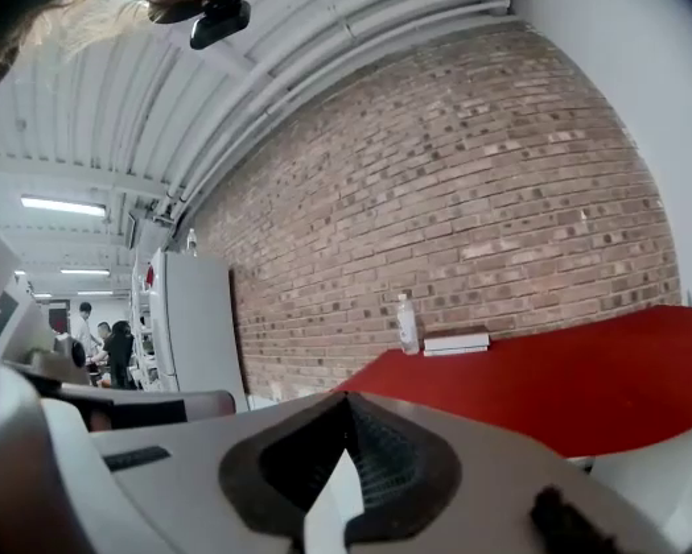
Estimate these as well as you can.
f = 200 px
Prompt: Quick one: depth of point (x=337, y=161)? Measure in inches.
Response: roughly 42.4 inches

Prompt: Which sits closer to the camera, point (x=196, y=195) or point (x=321, y=178), in this frame?
Response: point (x=321, y=178)

Prompt: How far is point (x=312, y=136) to point (x=196, y=195)? Measure in inches.
Response: roughly 70.8 inches

Prompt: Estimate how far from the lens point (x=490, y=239) is. Measure in inches.
Response: roughly 26.4 inches

